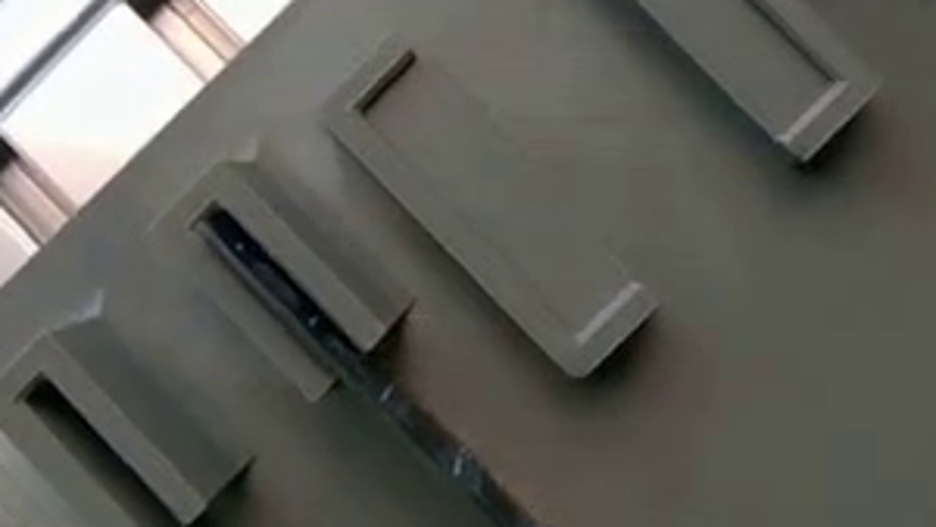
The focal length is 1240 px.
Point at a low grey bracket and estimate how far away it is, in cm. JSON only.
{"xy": [404, 116], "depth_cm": 19.0}
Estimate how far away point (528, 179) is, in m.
0.189
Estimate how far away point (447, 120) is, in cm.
19.0
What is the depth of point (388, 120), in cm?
19.0
